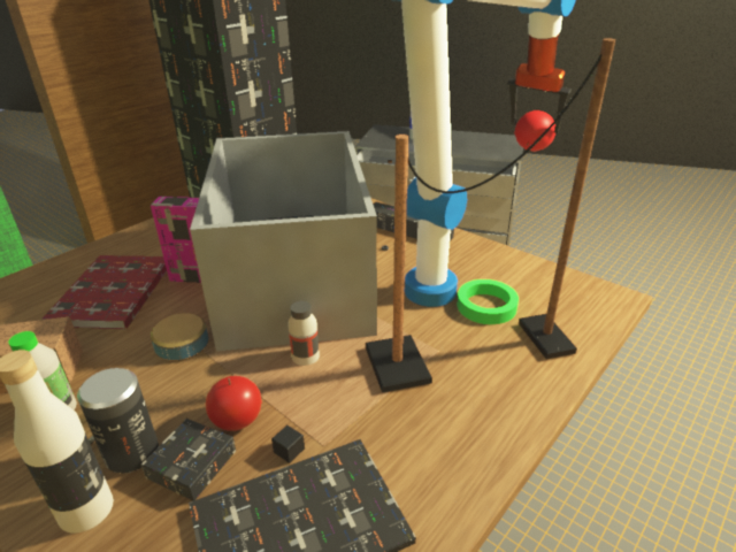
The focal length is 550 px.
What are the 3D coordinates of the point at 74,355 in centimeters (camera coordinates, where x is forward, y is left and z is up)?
(84.1, 45.3, -12.3)

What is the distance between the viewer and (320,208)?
3.830 ft

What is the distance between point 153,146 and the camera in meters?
2.44

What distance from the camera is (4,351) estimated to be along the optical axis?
2.538 ft

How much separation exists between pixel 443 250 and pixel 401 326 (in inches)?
7.72

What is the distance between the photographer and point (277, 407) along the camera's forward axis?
0.77m

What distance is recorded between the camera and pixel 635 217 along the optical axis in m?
2.64

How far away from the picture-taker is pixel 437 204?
861mm

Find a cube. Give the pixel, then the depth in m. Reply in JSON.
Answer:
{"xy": [288, 444], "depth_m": 0.680}

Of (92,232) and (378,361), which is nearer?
(378,361)

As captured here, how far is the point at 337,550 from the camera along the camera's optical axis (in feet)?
1.91

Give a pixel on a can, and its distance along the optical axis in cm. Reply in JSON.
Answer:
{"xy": [117, 419], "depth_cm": 63.0}

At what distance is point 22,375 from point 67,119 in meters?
1.96

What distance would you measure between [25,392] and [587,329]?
79.2cm

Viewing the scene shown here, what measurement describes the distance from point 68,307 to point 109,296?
0.07 meters

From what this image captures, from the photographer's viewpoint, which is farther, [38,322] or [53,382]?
[38,322]

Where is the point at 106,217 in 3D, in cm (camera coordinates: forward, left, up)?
(238.8, 114.5, 25.4)

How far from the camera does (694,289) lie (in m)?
2.13

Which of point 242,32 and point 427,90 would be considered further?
point 242,32

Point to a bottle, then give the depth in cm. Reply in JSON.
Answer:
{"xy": [54, 447], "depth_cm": 54.7}
